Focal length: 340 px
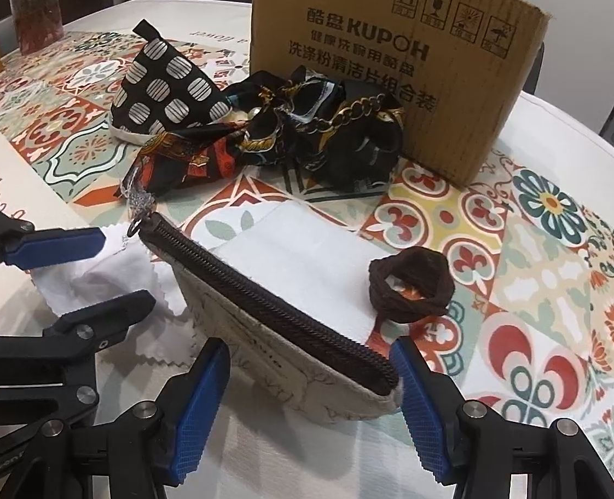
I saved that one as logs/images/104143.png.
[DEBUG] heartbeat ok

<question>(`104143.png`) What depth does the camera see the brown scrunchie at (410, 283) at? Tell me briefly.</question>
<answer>I'd estimate 17.9 cm.</answer>
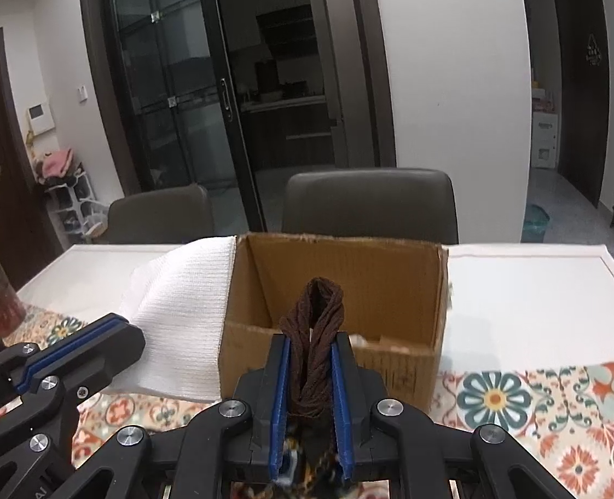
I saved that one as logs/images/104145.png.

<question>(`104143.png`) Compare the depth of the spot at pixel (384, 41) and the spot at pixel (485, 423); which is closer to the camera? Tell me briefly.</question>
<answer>That's the spot at pixel (485, 423).</answer>
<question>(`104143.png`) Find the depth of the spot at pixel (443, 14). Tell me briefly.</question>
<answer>16.0 cm or so.</answer>
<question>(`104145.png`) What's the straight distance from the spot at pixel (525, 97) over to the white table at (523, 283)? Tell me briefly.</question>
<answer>The distance is about 101.7 cm.</answer>
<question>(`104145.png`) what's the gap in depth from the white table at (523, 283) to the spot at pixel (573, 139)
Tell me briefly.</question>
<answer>The spot at pixel (573, 139) is farther by 185.7 cm.</answer>
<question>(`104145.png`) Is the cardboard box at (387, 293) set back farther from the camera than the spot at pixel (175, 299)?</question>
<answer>Yes</answer>
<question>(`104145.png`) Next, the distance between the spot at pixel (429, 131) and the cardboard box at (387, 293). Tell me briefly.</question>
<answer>About 109.8 cm apart.</answer>
